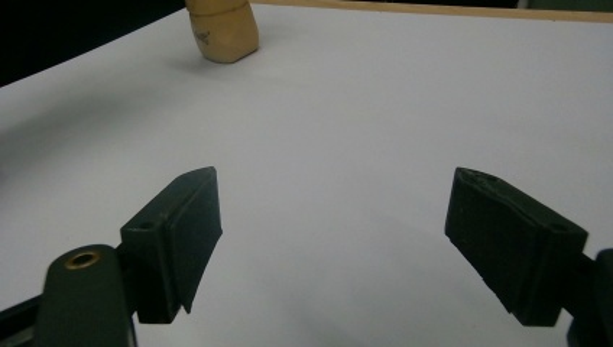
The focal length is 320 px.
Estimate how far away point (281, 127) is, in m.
0.266
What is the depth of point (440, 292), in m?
0.146
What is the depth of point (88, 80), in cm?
41.6
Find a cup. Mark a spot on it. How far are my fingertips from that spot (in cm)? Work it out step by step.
Where the fingertips would meet: at (330, 191), depth ~ 11.2 cm
Cup: at (220, 29), depth ~ 35.6 cm
Ahead = object depth - fingertip depth = 35.6 - 11.2 = 24.4 cm
Right of the fingertips ~ -10.6 cm
Down from the fingertips ~ -17.0 cm
Straight-line distance = sqrt(ahead**2 + right**2 + down**2) = sqrt(24.4**2 + (-10.6)**2 + (-17.0)**2) = 31.6 cm
